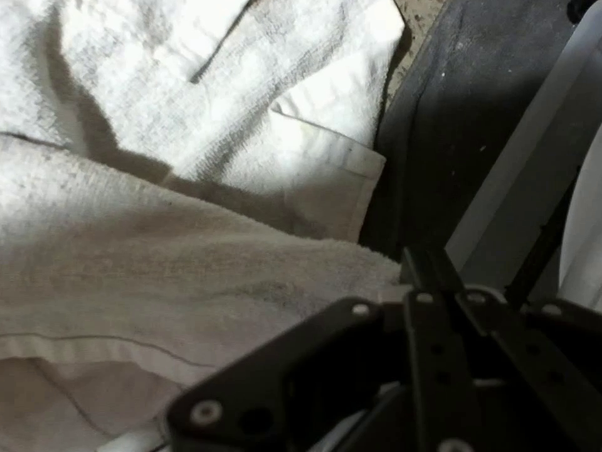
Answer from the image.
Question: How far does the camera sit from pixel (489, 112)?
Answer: The depth is 26.8 centimeters.

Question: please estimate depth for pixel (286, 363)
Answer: It's 9.9 centimeters away.

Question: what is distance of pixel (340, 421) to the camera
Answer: About 11.3 centimeters.

